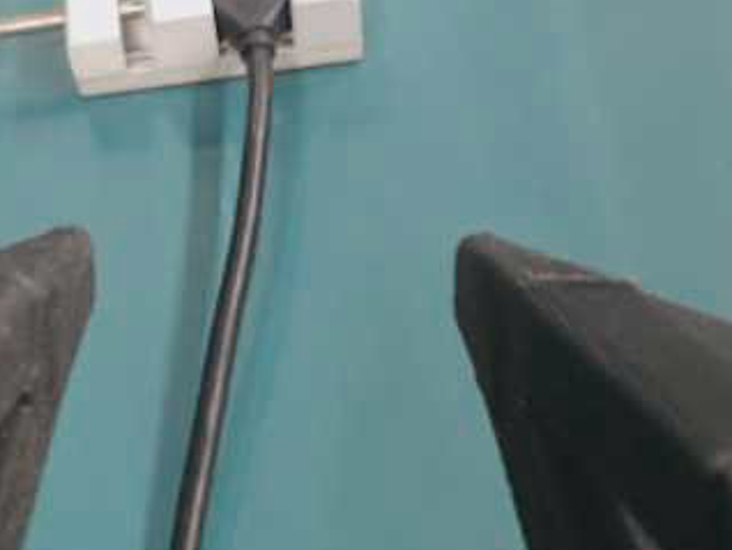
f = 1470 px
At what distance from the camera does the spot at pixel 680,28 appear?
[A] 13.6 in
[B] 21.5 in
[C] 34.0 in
[A] 13.6 in

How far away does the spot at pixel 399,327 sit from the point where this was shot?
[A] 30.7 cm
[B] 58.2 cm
[A] 30.7 cm

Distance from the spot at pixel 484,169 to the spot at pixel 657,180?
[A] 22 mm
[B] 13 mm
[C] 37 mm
[C] 37 mm

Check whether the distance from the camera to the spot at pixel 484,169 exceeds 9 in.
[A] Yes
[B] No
[A] Yes

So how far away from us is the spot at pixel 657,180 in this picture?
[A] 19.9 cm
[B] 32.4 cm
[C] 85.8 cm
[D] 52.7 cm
[B] 32.4 cm

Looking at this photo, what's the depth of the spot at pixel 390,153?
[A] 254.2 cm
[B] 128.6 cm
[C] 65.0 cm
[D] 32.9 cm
[D] 32.9 cm

